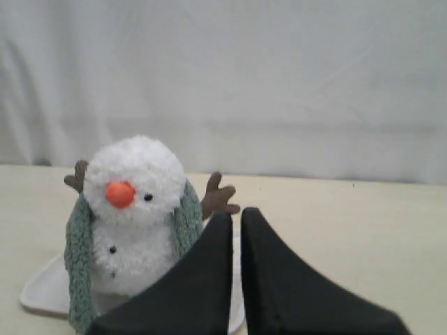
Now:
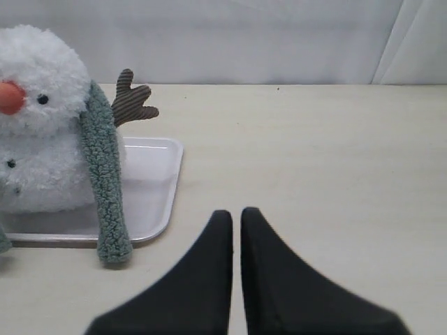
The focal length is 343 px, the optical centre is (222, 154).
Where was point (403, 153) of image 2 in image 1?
out of view
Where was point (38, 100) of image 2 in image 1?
[145, 197]
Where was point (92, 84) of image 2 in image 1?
[186, 183]
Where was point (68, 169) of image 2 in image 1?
[159, 259]
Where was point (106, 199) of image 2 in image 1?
hidden
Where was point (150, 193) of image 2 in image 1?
hidden
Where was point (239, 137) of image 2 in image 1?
[313, 234]
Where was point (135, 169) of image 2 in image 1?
hidden
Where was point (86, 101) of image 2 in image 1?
[181, 199]
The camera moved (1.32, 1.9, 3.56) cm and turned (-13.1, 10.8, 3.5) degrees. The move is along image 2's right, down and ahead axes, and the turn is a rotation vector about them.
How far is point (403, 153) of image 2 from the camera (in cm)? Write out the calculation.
In image 1: out of view, so can't triangulate
Depth by eye ≈ 51.1 cm
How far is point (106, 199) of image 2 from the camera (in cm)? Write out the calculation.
In image 1: hidden, so can't triangulate
Depth by eye ≈ 32.0 cm
